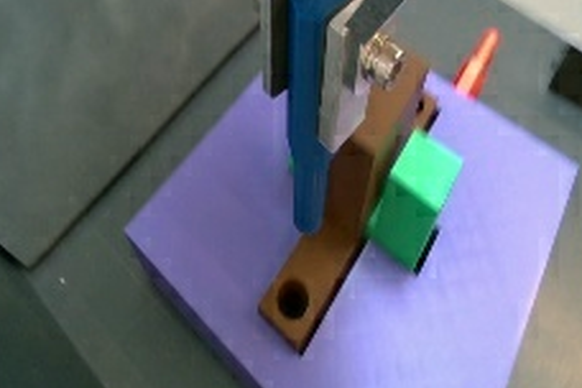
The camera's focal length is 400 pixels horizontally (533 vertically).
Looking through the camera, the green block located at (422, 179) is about 8.5 inches away.
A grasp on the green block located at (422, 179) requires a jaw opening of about 1.2 inches.
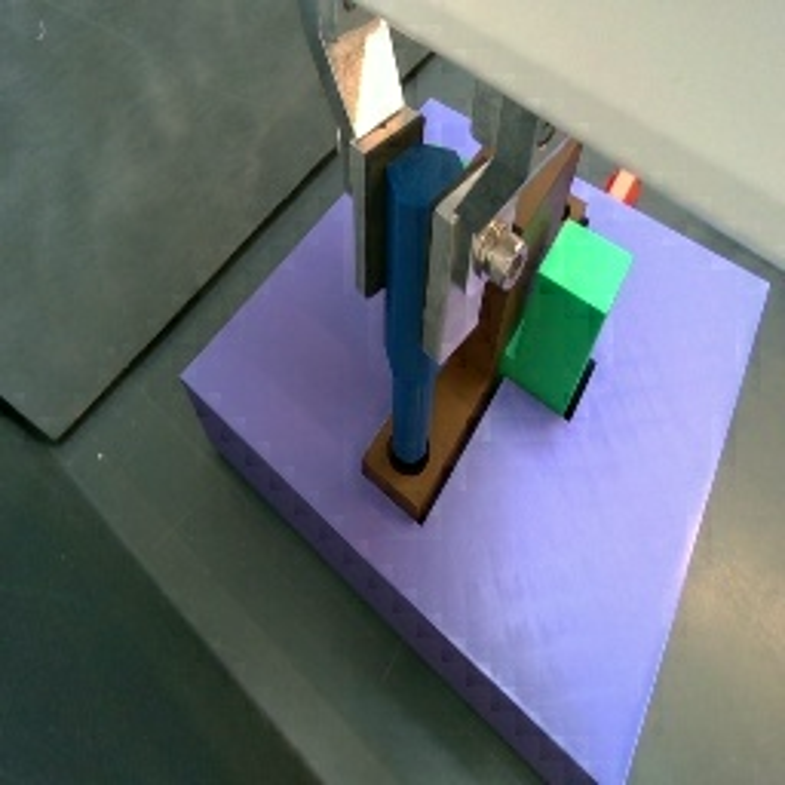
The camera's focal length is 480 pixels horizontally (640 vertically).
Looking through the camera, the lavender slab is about 7.8 inches away.
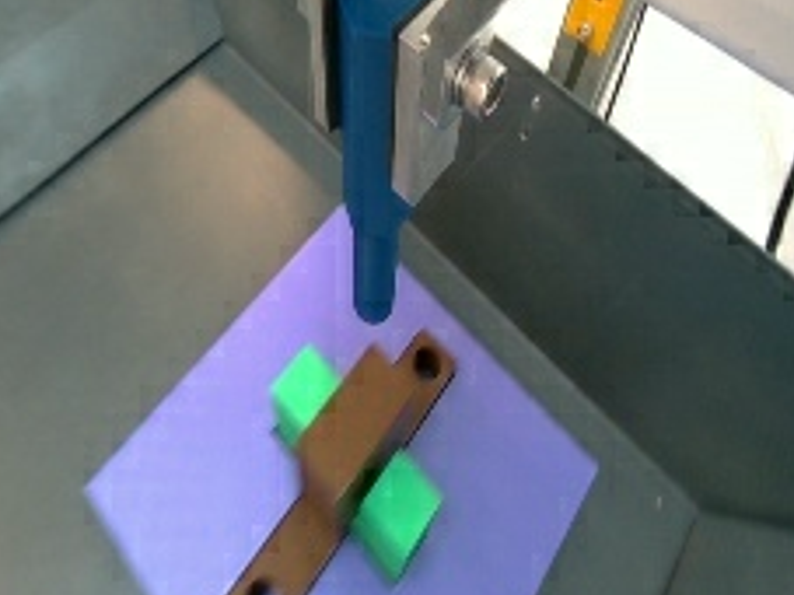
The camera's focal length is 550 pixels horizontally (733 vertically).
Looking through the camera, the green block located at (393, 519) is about 11.0 inches away.
